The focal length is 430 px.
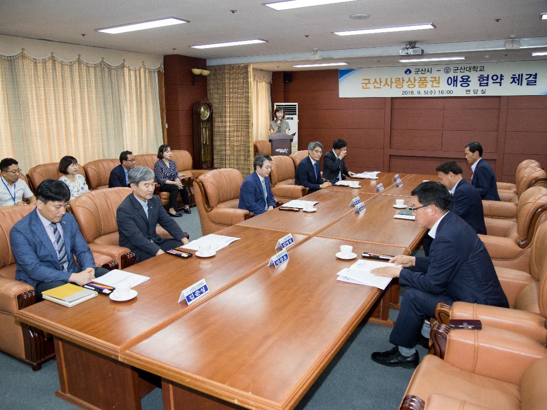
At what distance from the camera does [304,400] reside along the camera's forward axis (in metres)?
2.41

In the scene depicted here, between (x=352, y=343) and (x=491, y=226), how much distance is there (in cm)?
210

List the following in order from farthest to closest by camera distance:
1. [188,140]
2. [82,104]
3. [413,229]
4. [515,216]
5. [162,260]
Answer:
[188,140] > [82,104] > [515,216] > [413,229] > [162,260]

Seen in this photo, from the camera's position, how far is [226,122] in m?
8.94

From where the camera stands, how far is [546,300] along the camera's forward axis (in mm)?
2122

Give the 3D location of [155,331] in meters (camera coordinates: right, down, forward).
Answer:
(-0.50, 0.54, 1.84)

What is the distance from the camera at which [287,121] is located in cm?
1085

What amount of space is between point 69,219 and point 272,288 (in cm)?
159

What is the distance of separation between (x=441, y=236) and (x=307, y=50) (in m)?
6.20

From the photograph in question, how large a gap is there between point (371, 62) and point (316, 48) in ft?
6.30

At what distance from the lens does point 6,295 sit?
2569 mm

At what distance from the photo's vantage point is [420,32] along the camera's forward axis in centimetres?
606

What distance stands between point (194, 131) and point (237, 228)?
5.54 metres

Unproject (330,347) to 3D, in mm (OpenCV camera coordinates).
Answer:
(224, 561, 1698)

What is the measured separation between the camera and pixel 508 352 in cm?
187

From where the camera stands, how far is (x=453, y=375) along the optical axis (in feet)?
6.23

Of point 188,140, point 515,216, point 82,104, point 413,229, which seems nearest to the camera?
point 413,229

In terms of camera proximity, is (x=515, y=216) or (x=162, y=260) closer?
(x=162, y=260)

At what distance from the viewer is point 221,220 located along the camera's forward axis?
4.55 m

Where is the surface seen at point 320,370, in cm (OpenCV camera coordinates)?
(17, 61, 158)

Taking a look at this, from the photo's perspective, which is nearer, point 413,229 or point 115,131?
point 413,229

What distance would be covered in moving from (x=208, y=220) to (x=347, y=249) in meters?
2.28

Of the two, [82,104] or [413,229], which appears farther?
[82,104]
